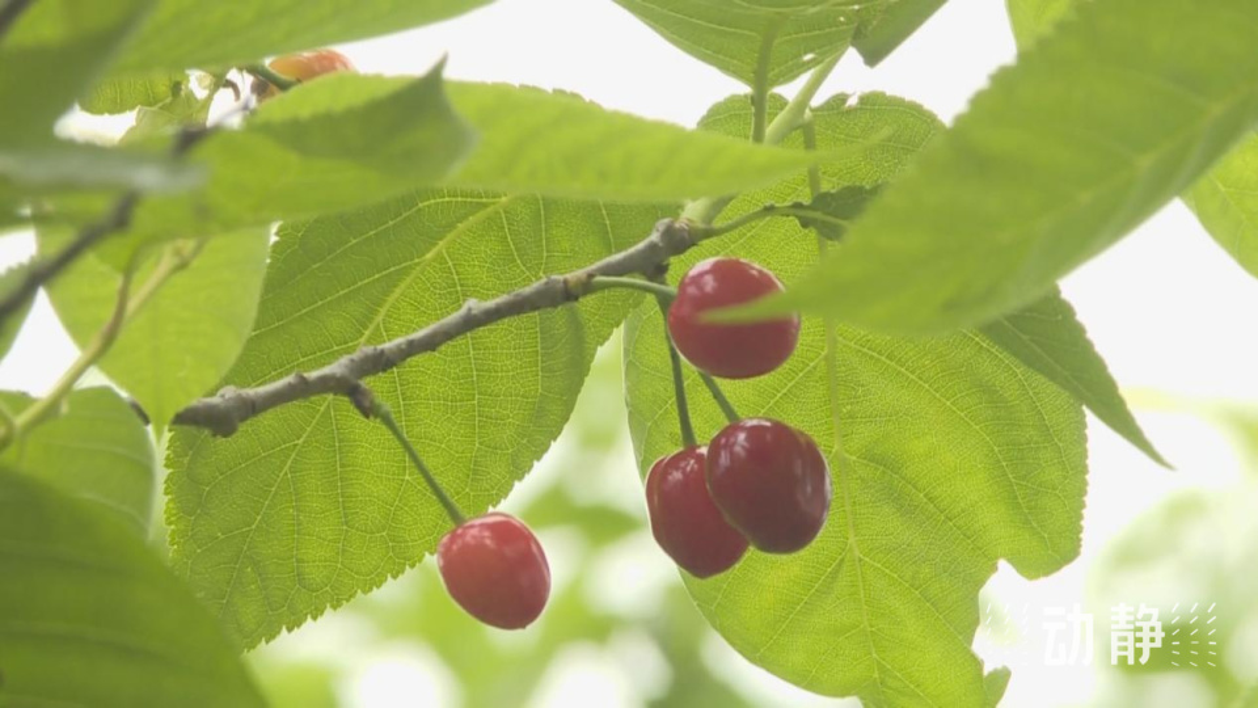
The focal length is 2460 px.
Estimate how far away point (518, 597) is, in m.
0.422
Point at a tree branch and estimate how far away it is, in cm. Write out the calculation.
Position in the image: (511, 303)
Edges: (176, 424), (836, 62)
Span in the image = √((836 − 176)² + (424 − 62)²) = 753 px
True span ≈ 12.7 cm
Distance = focal length × true span / span in the image = 2460 × 12.7 / 753 = 41.5 cm
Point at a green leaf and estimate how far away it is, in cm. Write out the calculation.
Position in the image: (434, 399)
Edges: (202, 595), (571, 202)
Span in the image = √((571 − 202)² + (595 − 202)²) = 539 px
True span ≈ 10.3 cm
Distance = focal length × true span / span in the image = 2460 × 10.3 / 539 = 47.0 cm
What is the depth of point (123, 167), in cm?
26.2
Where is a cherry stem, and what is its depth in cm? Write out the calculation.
Position in the image: (678, 382)
Edges: (661, 296), (691, 446)
Span in the image = √((691 − 661)² + (446 − 296)²) = 153 px
True span ≈ 2.7 cm
Distance = focal length × true span / span in the image = 2460 × 2.7 / 153 = 43.4 cm
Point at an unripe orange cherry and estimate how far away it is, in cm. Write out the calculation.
Position in the image: (305, 67)
Edges: (258, 95), (345, 57)
Span in the image = √((345 − 258)² + (95 − 57)²) = 95 px
True span ≈ 1.9 cm
Distance = focal length × true span / span in the image = 2460 × 1.9 / 95 = 49.2 cm
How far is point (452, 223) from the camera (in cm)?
47.0
